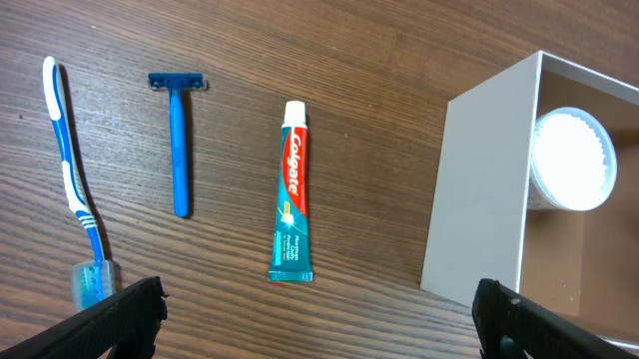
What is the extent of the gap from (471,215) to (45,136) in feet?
1.060

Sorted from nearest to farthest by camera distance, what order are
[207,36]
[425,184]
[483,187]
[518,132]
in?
[518,132]
[483,187]
[207,36]
[425,184]

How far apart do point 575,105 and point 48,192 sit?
42.4 centimetres

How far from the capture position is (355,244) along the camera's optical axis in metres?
0.281

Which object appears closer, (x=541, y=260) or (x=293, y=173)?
(x=293, y=173)

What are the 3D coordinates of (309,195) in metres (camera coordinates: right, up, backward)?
(-0.010, -0.013, -0.276)

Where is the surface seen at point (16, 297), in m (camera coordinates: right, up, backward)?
(-0.208, -0.080, -0.219)

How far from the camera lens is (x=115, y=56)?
253 mm

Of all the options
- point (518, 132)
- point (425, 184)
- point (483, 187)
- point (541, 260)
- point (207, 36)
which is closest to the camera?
point (518, 132)

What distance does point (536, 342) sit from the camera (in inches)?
2.71

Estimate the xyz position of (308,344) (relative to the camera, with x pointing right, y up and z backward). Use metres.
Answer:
(-0.010, -0.133, -0.261)

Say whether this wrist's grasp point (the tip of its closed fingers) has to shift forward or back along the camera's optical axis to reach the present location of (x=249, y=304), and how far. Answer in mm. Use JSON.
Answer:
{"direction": "forward", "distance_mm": 159}

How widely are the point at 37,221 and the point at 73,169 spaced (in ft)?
0.146

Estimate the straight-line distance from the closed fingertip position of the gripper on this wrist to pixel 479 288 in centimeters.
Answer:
4.7

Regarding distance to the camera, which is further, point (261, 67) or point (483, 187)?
point (261, 67)

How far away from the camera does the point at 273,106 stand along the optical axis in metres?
0.278

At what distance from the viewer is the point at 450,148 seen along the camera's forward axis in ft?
0.969

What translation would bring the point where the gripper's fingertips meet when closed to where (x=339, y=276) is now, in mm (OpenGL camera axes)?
(17, -48, -179)

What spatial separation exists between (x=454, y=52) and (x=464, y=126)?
0.096 metres

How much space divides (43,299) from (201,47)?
220 millimetres

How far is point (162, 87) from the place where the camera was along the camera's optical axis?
0.835 ft

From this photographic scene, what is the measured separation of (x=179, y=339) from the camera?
0.240 meters

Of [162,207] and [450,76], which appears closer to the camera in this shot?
[162,207]

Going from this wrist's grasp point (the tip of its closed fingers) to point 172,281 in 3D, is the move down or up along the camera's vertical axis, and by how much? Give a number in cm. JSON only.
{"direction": "down", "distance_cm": 4.3}

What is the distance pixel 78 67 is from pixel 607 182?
41.2 cm

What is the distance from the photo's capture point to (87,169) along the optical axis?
23.9cm

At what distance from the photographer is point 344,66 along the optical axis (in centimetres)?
29.9
